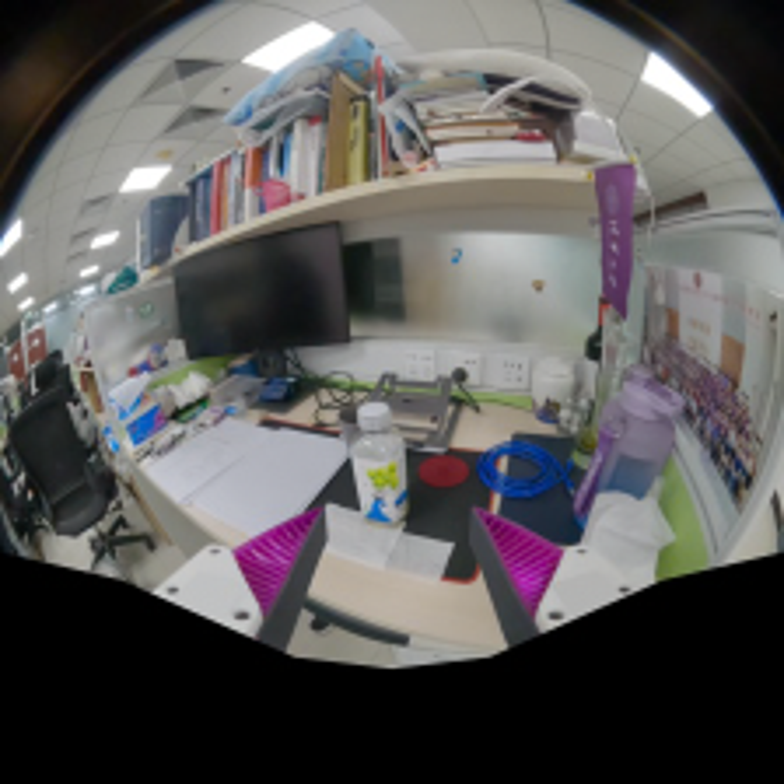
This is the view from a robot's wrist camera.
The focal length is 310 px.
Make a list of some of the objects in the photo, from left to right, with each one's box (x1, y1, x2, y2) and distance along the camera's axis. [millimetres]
- white paper sheet: [147, 420, 270, 504]; 614 mm
- black computer monitor: [175, 224, 350, 357]; 730 mm
- white paper sheet: [192, 427, 346, 536]; 505 mm
- book: [245, 147, 262, 220]; 519 mm
- book: [287, 119, 308, 200]; 463 mm
- black desk mat: [312, 452, 490, 581]; 427 mm
- white paper sheet: [326, 504, 402, 570]; 397 mm
- book: [346, 98, 371, 186]; 450 mm
- clear plastic bottle: [350, 402, 410, 525]; 347 mm
- white paper sheet: [385, 532, 455, 581]; 351 mm
- red round coaster: [420, 455, 469, 486]; 515 mm
- book: [434, 140, 556, 168]; 330 mm
- blue cable coil: [476, 441, 574, 497]; 460 mm
- black desk mat: [500, 434, 584, 546]; 385 mm
- purple pennant: [595, 164, 637, 318]; 276 mm

